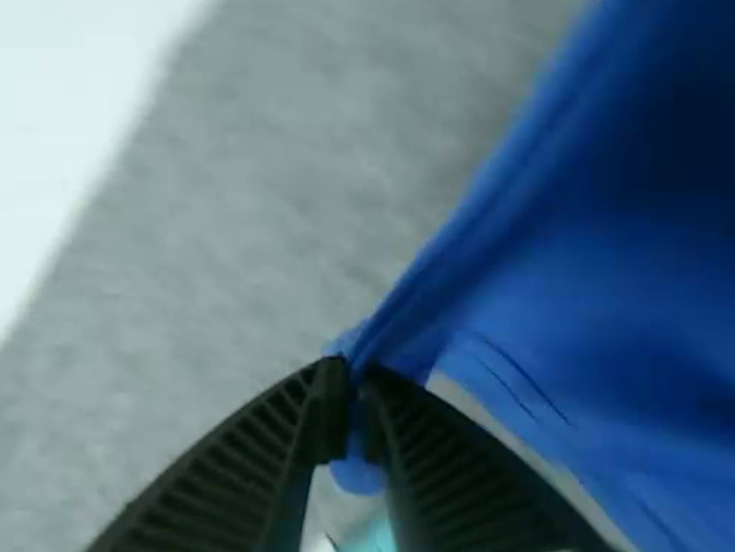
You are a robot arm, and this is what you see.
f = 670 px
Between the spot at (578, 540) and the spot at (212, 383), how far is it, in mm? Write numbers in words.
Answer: One hundred eighty millimetres.
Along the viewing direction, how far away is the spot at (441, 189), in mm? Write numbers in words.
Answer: Two hundred five millimetres.
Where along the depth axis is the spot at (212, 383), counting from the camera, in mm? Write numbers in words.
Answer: Two hundred forty-five millimetres.
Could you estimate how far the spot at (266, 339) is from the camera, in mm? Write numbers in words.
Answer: Two hundred thirty-three millimetres.
